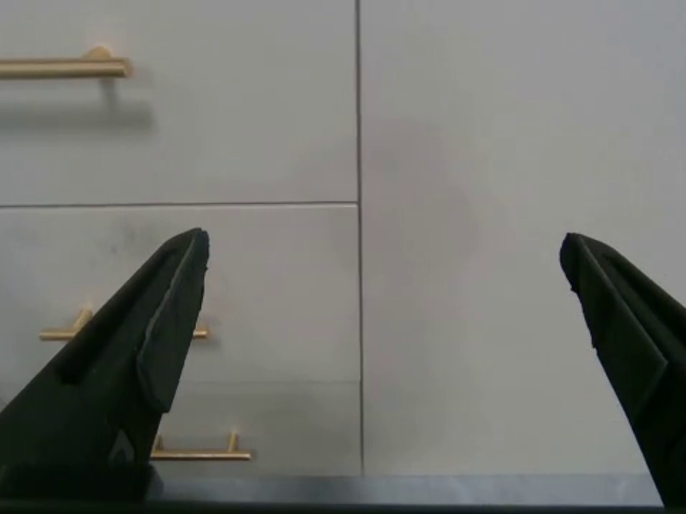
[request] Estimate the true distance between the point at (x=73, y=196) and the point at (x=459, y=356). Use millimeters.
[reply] Roughly 424 mm.
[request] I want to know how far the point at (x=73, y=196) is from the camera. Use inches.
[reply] The point at (x=73, y=196) sits about 14.7 in away.
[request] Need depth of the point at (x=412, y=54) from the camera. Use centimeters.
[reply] Its depth is about 31.2 cm.
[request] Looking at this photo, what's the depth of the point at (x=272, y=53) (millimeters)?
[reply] Depth: 308 mm.
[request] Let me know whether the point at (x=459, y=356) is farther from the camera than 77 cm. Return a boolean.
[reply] false
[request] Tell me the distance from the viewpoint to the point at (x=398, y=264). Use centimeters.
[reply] Maybe 44.3 cm.
